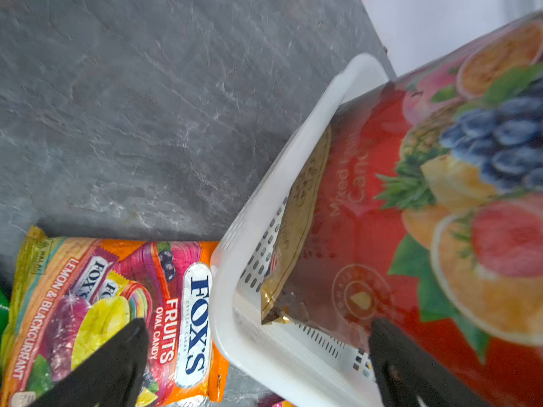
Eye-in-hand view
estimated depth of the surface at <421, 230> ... 4.8 inches
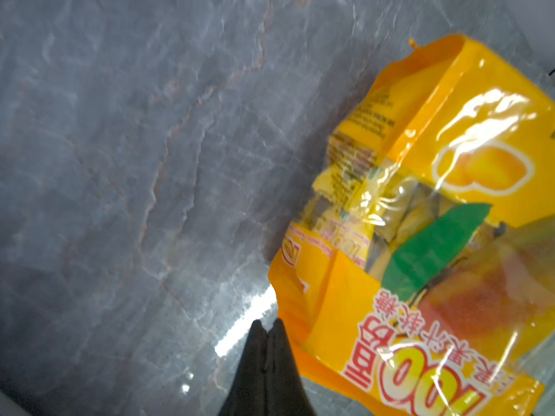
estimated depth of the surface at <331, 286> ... 4.1 inches
